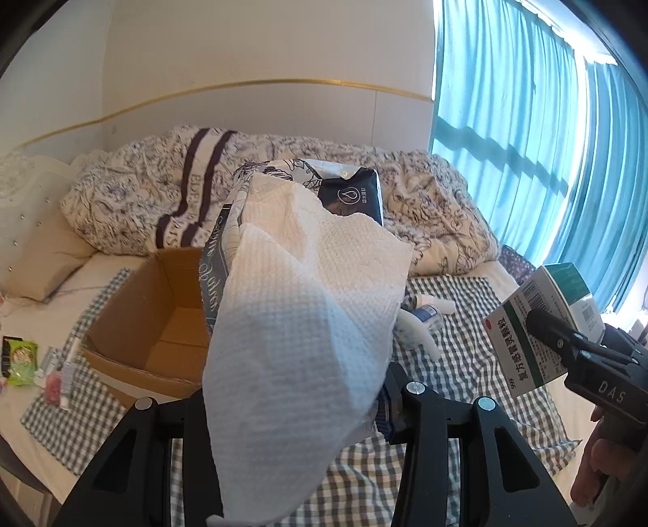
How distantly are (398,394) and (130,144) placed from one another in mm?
1206

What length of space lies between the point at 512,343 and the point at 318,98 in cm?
131.2

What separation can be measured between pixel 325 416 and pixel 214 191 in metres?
0.83

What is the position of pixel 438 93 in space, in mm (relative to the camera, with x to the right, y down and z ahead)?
(710, -1046, 997)

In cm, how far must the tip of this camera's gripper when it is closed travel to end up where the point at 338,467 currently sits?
24.4

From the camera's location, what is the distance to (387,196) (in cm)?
72.1

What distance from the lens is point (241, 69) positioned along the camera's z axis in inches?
36.29

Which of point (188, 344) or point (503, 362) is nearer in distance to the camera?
point (503, 362)

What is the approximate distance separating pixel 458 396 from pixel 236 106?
145.5 centimetres

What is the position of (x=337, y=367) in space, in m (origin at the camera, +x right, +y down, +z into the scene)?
(0.006, 0.023, 0.062)

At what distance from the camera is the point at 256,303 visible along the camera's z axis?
2.59 inches

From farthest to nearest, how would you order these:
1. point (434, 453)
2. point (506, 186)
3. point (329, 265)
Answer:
point (506, 186) → point (329, 265) → point (434, 453)

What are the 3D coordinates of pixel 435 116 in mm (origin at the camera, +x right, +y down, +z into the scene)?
(694, -922, 1082)

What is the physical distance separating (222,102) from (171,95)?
0.34 meters

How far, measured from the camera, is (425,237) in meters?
0.61

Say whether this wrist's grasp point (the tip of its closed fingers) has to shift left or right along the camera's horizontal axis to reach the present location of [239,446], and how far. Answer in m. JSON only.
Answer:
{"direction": "left", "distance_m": 0.019}

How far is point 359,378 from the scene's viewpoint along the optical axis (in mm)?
66

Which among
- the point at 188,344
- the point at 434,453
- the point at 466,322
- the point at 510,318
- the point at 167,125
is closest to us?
the point at 434,453

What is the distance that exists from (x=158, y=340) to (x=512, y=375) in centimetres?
54.6

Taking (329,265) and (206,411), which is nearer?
(206,411)

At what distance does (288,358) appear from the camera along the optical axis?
0.201ft

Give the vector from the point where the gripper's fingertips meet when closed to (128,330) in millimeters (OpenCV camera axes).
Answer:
(-314, 54, 202)

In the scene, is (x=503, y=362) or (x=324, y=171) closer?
(x=324, y=171)

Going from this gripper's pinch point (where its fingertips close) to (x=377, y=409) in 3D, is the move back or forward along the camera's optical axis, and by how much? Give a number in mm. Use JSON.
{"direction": "back", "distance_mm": 55}

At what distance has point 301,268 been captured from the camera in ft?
0.23

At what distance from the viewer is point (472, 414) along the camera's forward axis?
6.1 cm

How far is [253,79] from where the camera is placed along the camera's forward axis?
3.148 ft
